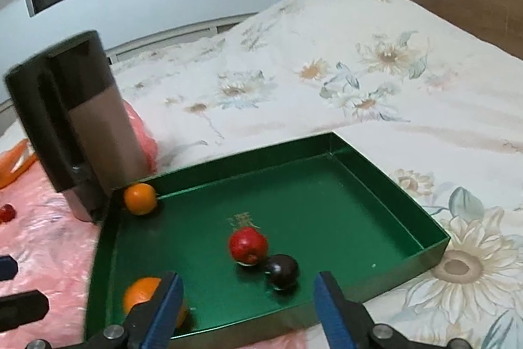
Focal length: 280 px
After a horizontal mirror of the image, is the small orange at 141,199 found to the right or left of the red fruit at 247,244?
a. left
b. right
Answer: b
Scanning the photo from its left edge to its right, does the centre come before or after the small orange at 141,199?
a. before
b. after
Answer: b
